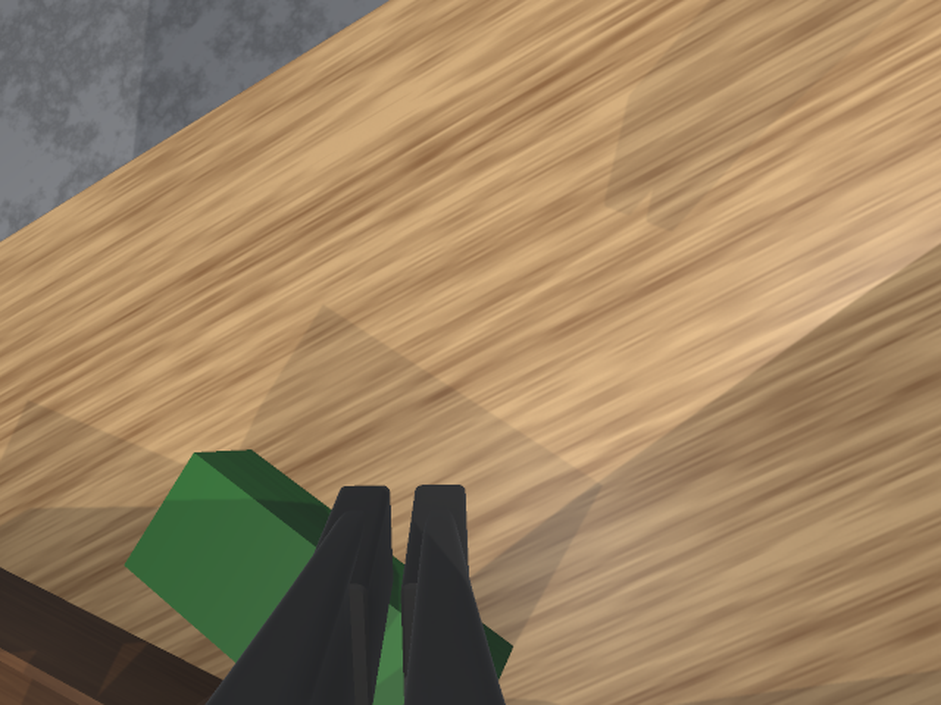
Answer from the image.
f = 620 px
In the end effector's own frame, reaching the block takes a move of 4.1 centimeters left, 2.5 centimeters down and 3.4 centimeters forward.
Measured from the fingertips in the gripper frame, the point at [241, 312] lies 5.7 centimeters left, 2.9 centimeters up and 8.8 centimeters forward.
To land the fingertips on the point at [546, 152], translate the gripper 3.7 centimeters right, 7.6 centimeters up and 8.1 centimeters forward.
The gap from the gripper tips to the point at [280, 504] is around 5.9 centimeters.
